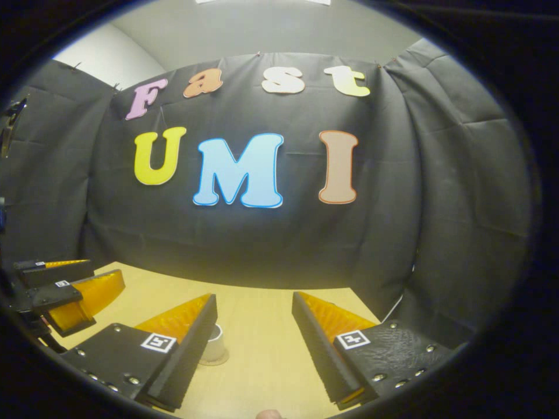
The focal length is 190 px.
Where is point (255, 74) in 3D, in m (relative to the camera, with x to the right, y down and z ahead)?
(-0.083, -0.740, 0.667)

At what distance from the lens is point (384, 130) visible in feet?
2.132

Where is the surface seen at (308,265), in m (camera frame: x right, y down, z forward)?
(0.119, 0.242, 0.691)

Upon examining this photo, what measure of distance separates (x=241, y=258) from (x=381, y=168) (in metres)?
0.685

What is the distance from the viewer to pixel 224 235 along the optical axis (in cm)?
68.1

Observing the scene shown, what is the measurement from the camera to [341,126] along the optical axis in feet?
2.137

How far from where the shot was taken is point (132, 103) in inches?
25.49

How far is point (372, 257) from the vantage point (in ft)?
2.202

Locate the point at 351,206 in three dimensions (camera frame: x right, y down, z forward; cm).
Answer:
(27.5, -1.2, 66.9)

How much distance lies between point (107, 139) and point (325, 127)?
1149mm

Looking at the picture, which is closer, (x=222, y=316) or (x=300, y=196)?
(x=222, y=316)

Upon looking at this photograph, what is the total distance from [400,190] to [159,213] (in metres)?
1.028

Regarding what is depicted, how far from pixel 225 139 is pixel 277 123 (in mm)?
219

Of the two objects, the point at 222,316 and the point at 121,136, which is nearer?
the point at 222,316

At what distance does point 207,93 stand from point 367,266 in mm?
1127

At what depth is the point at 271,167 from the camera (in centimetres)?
64.7

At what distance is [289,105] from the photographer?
2.161ft

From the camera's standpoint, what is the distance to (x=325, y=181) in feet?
2.153

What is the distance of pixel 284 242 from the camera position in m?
0.679

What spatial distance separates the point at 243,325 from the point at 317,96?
0.987 m
